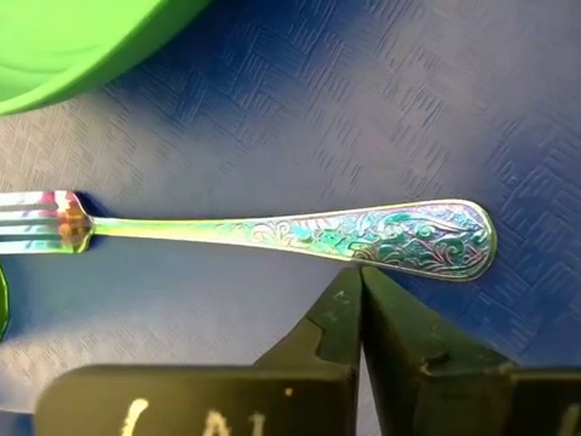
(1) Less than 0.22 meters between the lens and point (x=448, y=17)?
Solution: Yes
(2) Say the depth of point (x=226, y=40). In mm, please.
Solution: Approx. 125 millimeters
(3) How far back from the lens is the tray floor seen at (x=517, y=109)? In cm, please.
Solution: Approx. 8.6 centimeters
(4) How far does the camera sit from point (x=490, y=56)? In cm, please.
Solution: Approx. 8.7 centimeters
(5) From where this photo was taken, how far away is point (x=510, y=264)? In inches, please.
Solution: Approx. 3.5 inches
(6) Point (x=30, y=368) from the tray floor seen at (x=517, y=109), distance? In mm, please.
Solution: Approx. 230 millimeters
